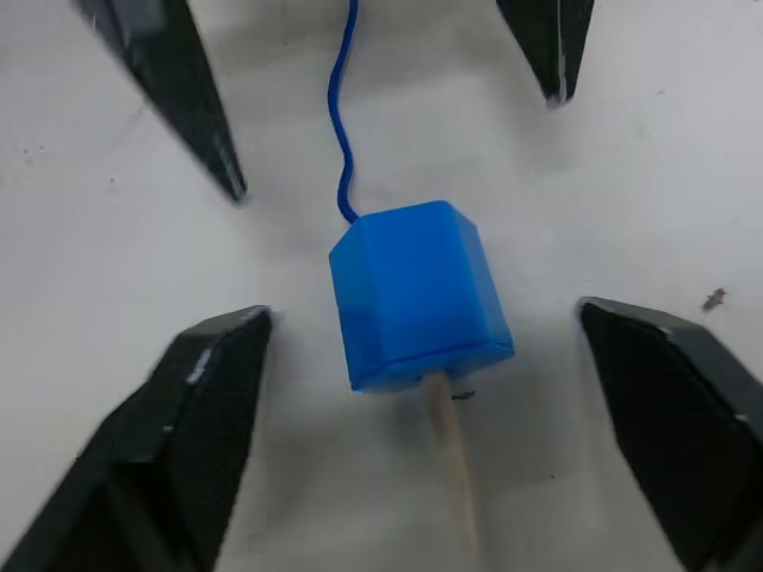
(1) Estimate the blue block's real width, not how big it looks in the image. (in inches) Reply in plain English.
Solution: The blue block is roughly 1.2 inches across.
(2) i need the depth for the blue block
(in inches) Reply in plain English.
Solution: The z-distance from the camera to the blue block is 3.3 inches.
